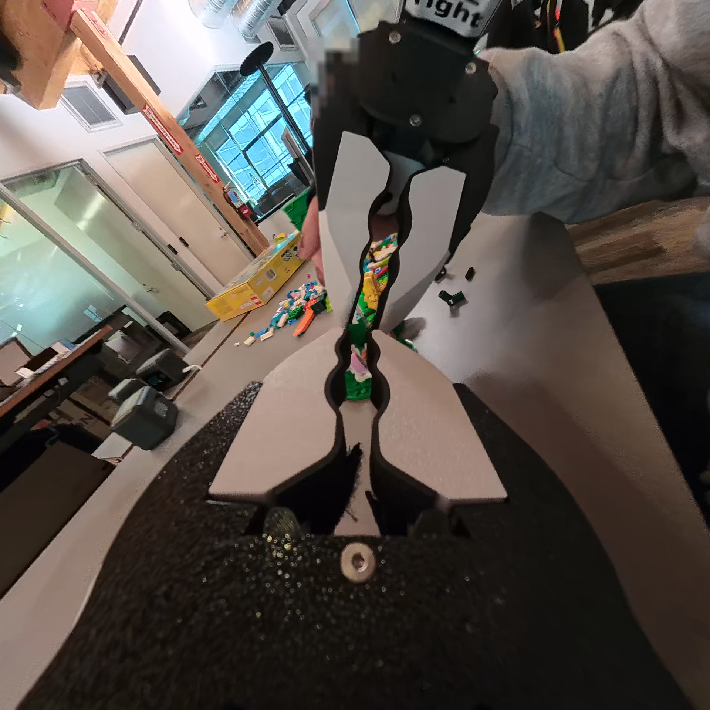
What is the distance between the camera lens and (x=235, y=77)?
4405 mm

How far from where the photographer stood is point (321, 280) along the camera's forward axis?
0.217m

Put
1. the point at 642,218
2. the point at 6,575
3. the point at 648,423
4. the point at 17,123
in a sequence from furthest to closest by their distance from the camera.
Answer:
1. the point at 17,123
2. the point at 642,218
3. the point at 6,575
4. the point at 648,423

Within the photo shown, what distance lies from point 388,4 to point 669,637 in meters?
6.940

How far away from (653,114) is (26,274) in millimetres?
4512

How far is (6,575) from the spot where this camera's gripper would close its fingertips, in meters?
0.604

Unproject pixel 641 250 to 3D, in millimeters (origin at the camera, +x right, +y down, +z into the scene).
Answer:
(1087, -396, 1132)

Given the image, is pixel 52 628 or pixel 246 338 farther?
pixel 246 338

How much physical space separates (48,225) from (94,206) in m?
0.810

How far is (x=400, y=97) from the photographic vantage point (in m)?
0.143

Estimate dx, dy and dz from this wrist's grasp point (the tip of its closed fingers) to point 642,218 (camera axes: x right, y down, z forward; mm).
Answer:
(1203, -562, 1105)

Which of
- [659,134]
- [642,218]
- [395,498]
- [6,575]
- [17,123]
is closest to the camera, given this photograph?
[395,498]

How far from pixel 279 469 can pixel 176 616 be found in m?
0.029

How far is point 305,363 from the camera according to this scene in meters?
0.104

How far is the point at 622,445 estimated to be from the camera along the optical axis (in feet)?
0.413

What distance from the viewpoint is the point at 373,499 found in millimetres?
171

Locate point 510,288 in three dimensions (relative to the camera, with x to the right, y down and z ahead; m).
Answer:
(0.126, -0.054, 0.241)

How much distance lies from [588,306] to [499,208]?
0.123 m

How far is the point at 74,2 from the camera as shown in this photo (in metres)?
2.506

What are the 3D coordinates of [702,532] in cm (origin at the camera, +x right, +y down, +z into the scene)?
(11.4, 5.8, 9.7)

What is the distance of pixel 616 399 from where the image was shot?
5.50 inches

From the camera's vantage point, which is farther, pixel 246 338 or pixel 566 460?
pixel 246 338

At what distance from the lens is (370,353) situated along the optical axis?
0.122 meters

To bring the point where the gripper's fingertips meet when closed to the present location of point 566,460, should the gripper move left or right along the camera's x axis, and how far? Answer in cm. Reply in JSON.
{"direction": "right", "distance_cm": 9.4}

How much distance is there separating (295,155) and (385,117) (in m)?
2.005

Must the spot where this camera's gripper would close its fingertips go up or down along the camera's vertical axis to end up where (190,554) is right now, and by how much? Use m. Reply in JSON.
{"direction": "down", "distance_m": 0.045}
